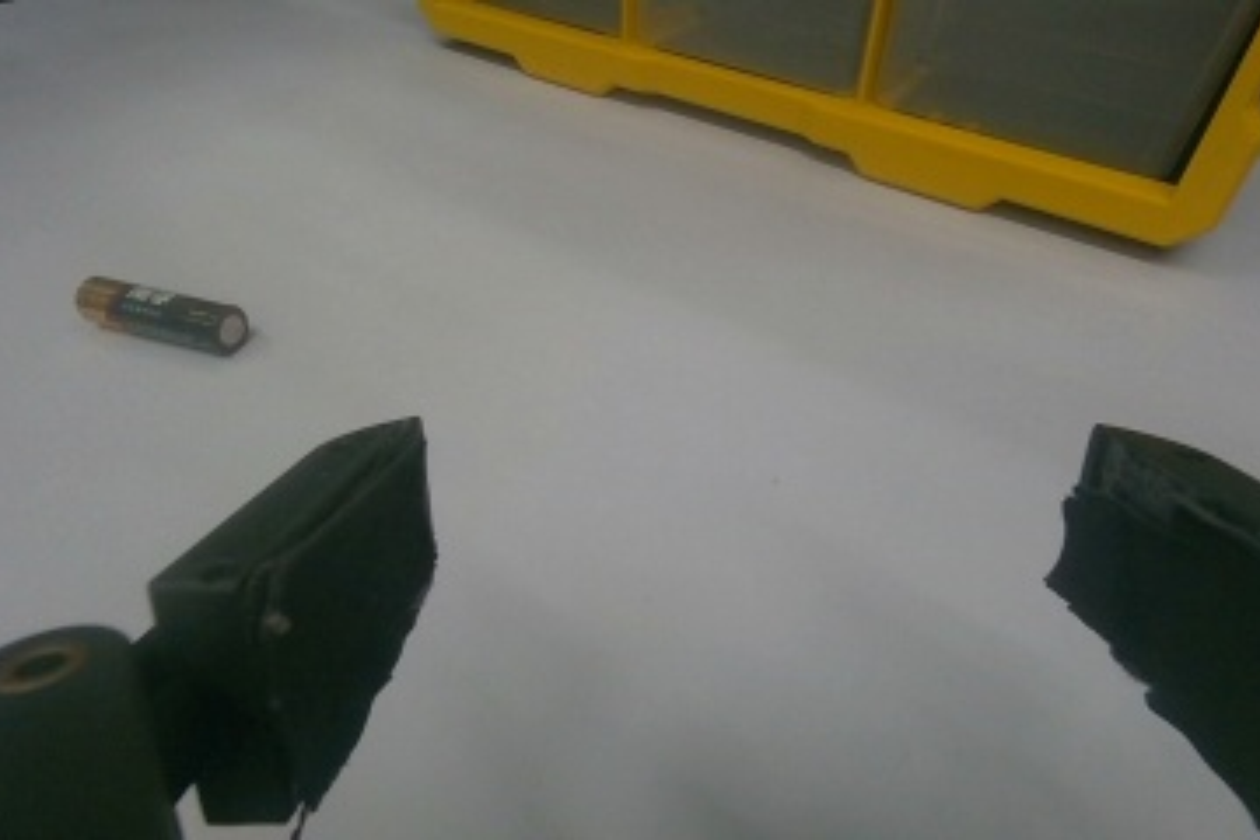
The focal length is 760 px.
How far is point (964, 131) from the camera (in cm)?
29.2
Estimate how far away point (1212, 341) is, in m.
0.242
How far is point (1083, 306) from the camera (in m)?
0.253
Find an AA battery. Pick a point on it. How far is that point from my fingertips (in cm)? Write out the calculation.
Where the fingertips would meet: pixel (730, 463), depth ≈ 11.2 cm
AA battery: pixel (162, 316), depth ≈ 21.4 cm
Ahead = object depth - fingertip depth = 21.4 - 11.2 = 10.2 cm
Right of the fingertips ≈ -15.3 cm
Down from the fingertips ≈ -3.6 cm
Total distance = √(ahead² + right² + down²) = √(10.2² + (-15.3)² + (-3.6)²) = 18.7 cm
